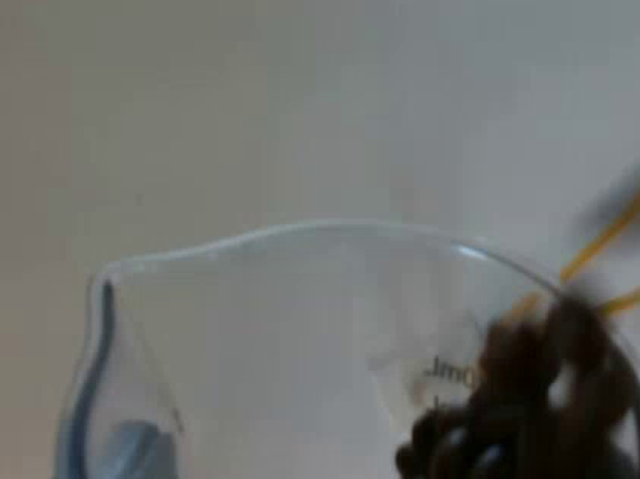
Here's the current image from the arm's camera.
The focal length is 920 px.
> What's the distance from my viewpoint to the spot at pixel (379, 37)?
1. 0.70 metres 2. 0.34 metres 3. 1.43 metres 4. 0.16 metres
1
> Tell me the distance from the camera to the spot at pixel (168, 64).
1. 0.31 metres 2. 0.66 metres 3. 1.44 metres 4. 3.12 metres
2
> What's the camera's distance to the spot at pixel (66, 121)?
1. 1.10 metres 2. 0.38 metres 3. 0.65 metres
3
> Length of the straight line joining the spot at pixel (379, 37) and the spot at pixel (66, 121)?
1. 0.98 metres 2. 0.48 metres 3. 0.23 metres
3
